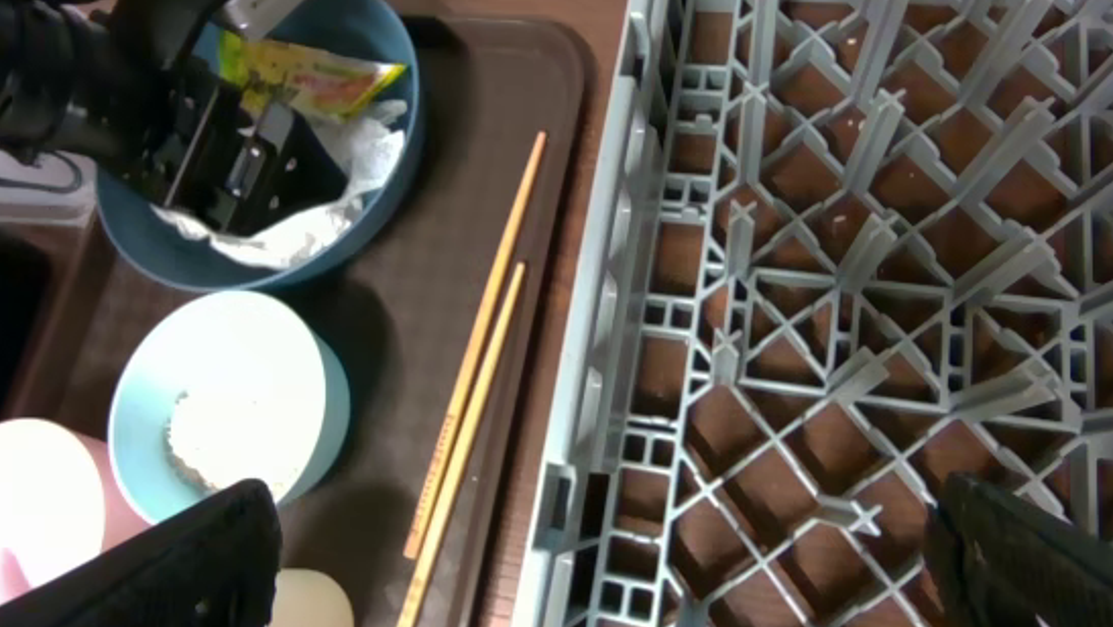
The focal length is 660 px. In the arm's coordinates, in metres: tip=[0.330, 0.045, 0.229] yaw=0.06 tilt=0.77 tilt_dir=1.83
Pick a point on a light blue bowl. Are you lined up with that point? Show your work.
Light blue bowl: at (235, 345)
Where the gripper would land if lowered straight down: (682, 518)
Offset right in the picture ≈ -0.243 m
Offset up in the picture ≈ 0.089 m
Picture right, in the arm's axes = (cos(yaw), sin(yaw)) = (cos(0.06), sin(0.06)) = (0.998, 0.060)
Picture up, in the arm's axes = (-sin(yaw), cos(yaw)) = (-0.060, 0.998)
Move = offset right × picture right + offset up × picture up = -0.243 × (0.998, 0.060) + 0.089 × (-0.060, 0.998) = (-0.248, 0.074) m
Goal = tip + move = (0.330, 0.045) + (-0.248, 0.074) = (0.082, 0.119) m
Length of the move = √((-0.248)² + 0.074²) = 0.259 m
Lined up (within 0.02 m)? 0.259 ≥ 0.02, so no
